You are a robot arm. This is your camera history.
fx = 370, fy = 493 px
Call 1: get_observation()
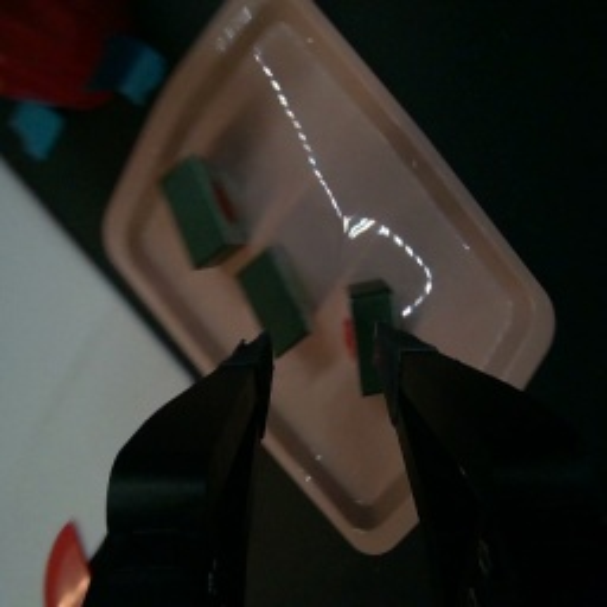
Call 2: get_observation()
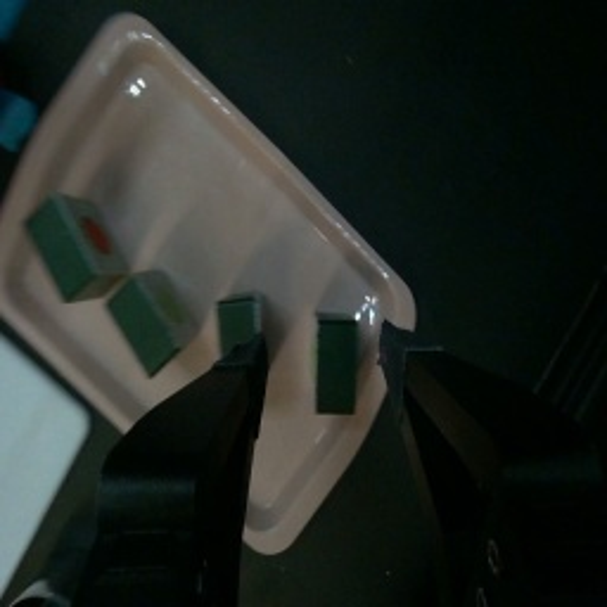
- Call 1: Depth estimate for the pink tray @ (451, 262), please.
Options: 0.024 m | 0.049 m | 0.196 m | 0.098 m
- 0.196 m
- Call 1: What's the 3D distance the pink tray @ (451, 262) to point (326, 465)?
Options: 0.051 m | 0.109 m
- 0.109 m
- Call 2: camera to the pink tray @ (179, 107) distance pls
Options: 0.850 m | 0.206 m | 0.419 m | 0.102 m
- 0.206 m
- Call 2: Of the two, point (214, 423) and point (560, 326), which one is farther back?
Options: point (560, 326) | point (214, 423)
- point (560, 326)
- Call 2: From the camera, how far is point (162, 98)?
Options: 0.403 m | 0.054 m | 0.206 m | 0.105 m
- 0.206 m
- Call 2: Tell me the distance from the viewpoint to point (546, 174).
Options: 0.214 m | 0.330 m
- 0.214 m
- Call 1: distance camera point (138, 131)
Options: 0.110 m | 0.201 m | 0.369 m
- 0.201 m
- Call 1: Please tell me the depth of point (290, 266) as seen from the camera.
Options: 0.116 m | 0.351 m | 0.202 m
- 0.202 m
